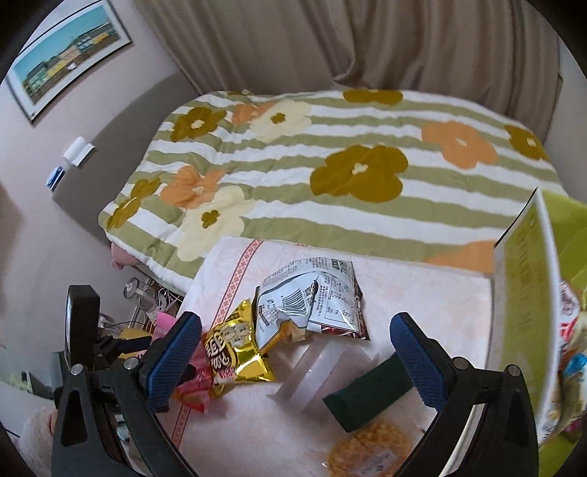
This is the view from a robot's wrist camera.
Estimate the distance between the camera and the gold bag near column 239, row 348. (in m) Number only.
0.192
Of the pink bag near column 194, row 389 and the flowered quilt near column 330, row 165, is the latter farther from the camera? True or false?
True
Distance between the flowered quilt near column 330, row 165 and the dark green pack near column 367, row 396 please
(in m) Number only.
0.585
